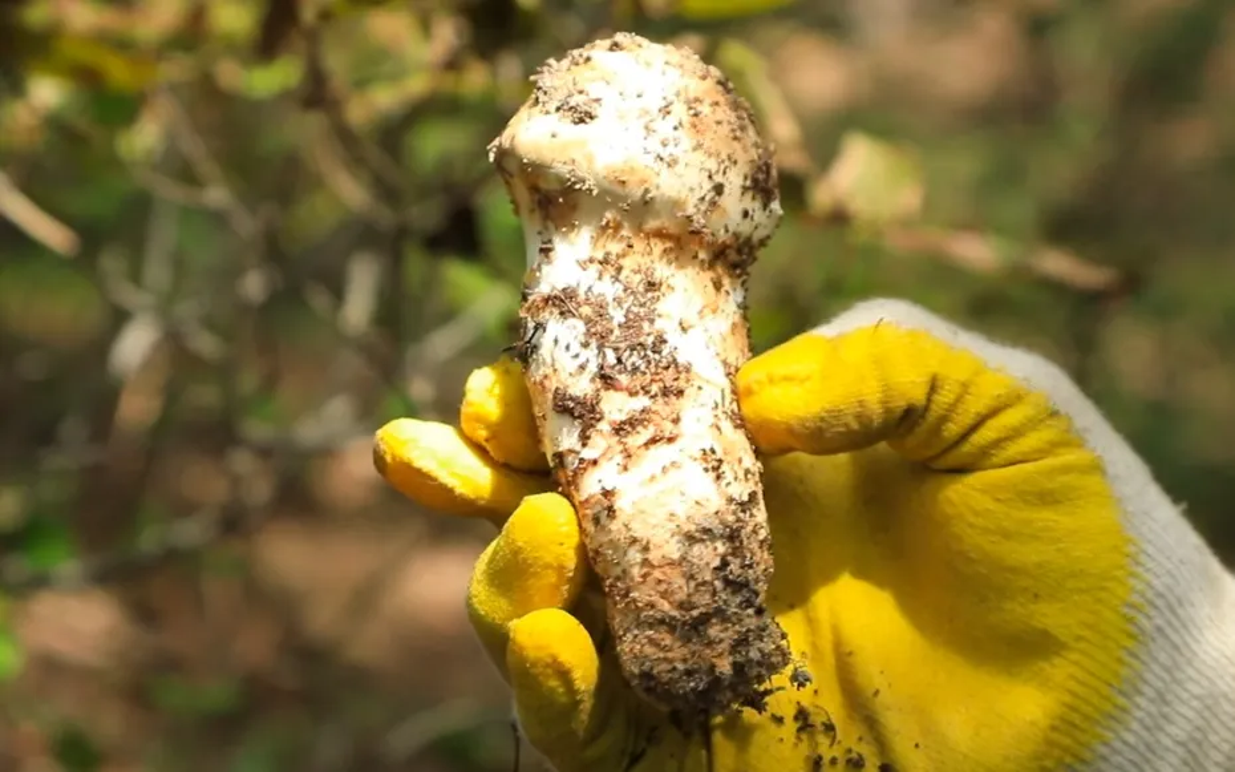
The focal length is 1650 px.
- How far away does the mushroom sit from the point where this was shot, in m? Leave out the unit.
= 0.322
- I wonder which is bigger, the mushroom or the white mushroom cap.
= mushroom
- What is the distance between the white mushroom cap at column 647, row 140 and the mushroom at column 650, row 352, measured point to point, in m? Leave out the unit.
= 0.042
